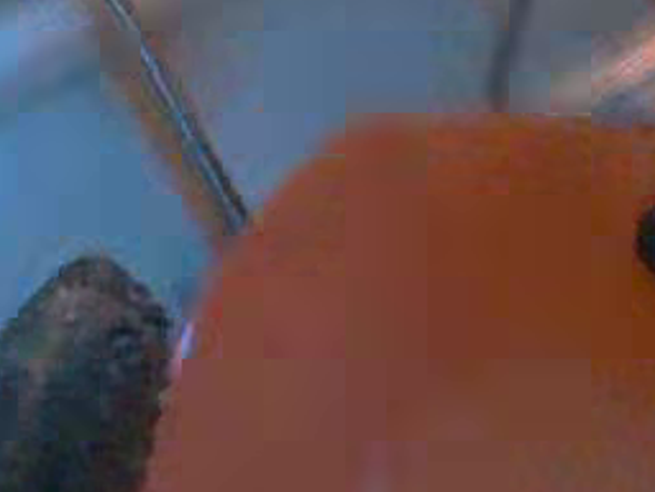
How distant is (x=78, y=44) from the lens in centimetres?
51.0

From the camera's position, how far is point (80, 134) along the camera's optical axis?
20.31 inches

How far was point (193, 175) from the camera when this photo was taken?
532 mm

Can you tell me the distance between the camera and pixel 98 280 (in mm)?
94

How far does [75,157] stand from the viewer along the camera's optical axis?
516mm

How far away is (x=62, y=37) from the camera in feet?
1.663

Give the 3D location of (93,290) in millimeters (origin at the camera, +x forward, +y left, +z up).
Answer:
(91, 20, -4)

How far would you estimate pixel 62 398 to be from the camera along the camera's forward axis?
7.6cm

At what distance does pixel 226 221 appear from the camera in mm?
539

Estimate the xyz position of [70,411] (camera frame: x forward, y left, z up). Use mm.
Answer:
(77, 19, -12)

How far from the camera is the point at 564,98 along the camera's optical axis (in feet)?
2.167

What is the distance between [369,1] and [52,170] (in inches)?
8.16

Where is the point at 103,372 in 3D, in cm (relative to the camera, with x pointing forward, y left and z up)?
(8.5, 1.8, -1.0)
